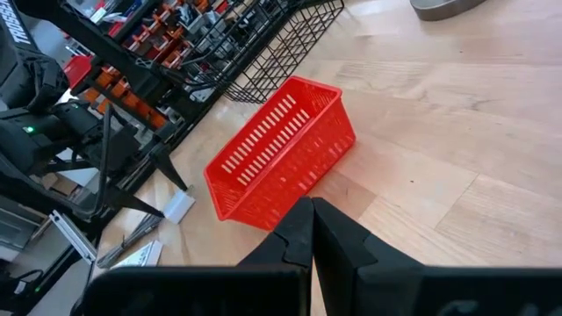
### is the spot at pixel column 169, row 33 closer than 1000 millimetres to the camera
no

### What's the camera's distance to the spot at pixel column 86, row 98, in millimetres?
About 2452 millimetres from the camera.

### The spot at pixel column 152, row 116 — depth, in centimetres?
Somewhere near 255.9 centimetres.

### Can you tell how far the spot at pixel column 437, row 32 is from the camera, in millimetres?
Around 298 millimetres.

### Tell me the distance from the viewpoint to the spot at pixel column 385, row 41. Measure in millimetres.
I'd estimate 357 millimetres.

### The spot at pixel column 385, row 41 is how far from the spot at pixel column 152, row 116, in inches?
Around 101.1 inches, point to point.

